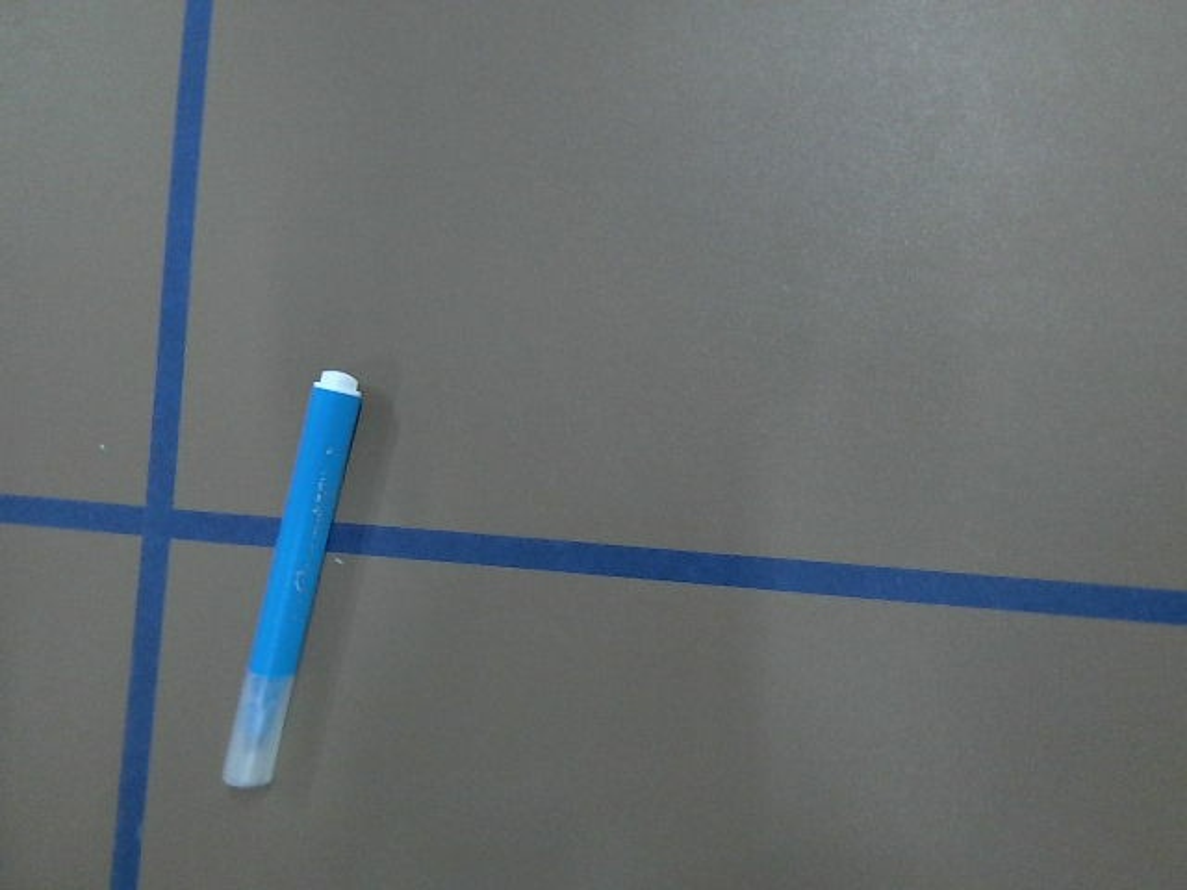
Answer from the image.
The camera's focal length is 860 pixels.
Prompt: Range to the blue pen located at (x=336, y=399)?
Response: About 27.0 centimeters.

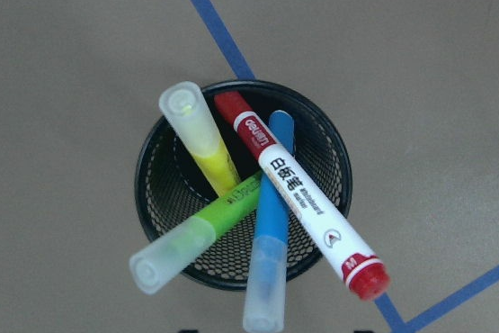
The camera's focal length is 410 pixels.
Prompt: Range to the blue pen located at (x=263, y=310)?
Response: About 14.5 centimeters.

